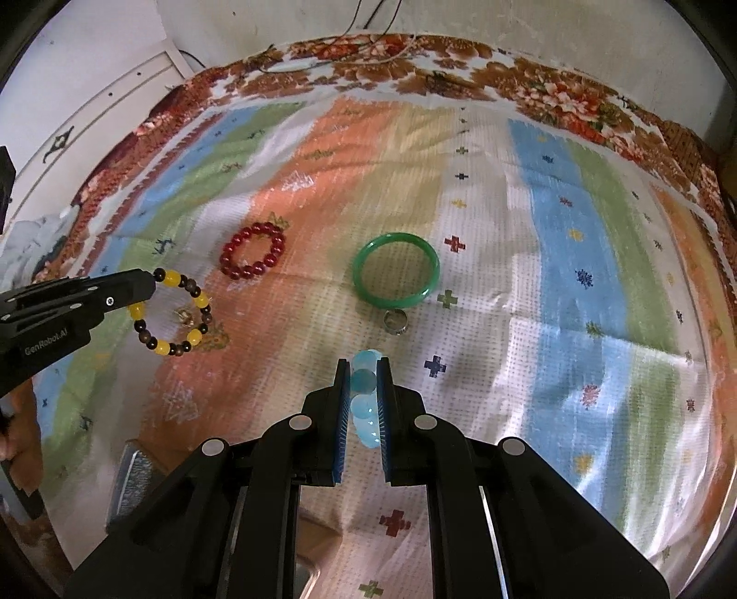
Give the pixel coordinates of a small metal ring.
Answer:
(396, 321)

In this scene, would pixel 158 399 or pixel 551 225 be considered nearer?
pixel 158 399

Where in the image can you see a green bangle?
(395, 270)

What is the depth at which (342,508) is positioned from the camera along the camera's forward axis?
0.15 meters

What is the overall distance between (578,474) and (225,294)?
1.141 feet

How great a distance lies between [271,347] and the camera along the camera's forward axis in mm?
218

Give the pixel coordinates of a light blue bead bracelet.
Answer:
[364, 406]

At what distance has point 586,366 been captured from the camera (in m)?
0.18

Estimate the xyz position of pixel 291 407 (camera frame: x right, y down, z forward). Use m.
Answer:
(-0.055, 0.077, 0.193)

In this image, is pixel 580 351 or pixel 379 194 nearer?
pixel 580 351

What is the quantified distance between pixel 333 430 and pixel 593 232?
34.8 cm

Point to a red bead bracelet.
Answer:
(254, 256)

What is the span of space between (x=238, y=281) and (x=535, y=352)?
272 mm

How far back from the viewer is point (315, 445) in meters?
0.07

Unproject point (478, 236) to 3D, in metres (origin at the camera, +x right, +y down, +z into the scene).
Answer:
(0.107, -0.063, 0.253)

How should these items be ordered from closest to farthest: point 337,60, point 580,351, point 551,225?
point 580,351
point 551,225
point 337,60

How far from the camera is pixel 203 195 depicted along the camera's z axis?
33.2cm

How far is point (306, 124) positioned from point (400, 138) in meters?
0.16

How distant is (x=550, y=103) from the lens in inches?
16.55

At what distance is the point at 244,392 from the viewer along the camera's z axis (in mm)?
200

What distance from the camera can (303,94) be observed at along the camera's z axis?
0.48 meters
